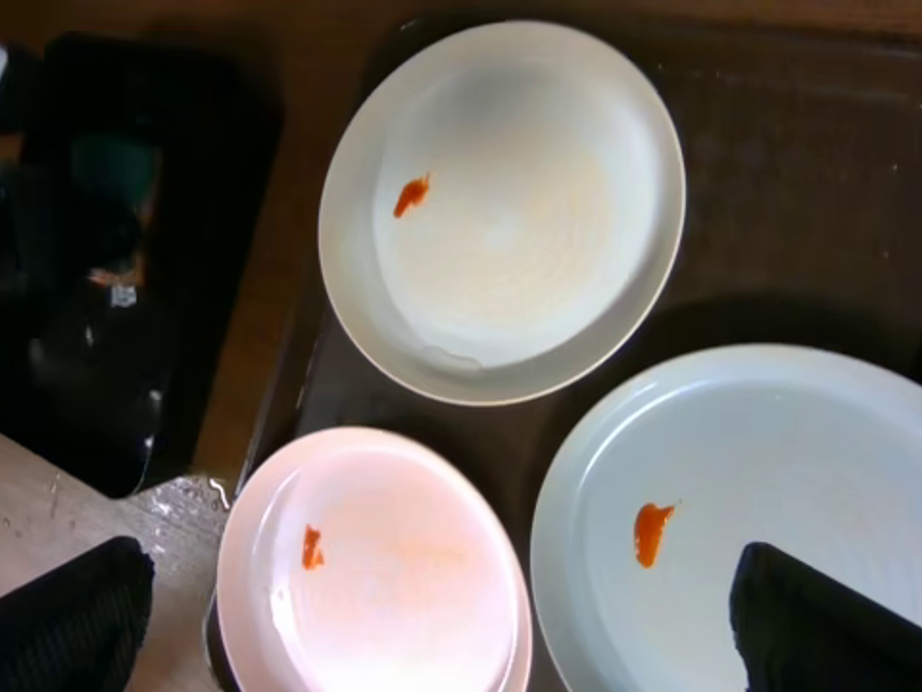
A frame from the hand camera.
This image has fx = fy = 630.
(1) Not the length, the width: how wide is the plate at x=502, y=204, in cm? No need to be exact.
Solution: The width of the plate at x=502, y=204 is 19 cm.
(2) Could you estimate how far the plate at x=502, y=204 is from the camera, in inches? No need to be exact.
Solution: Looking through the camera, the plate at x=502, y=204 is about 13 in away.
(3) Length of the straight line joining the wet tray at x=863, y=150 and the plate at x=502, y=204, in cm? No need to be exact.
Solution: A straight line from the wet tray at x=863, y=150 to the plate at x=502, y=204 would be 16 cm long.
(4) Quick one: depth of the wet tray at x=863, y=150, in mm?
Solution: The wet tray at x=863, y=150 lies at roughly 268 mm from the camera.
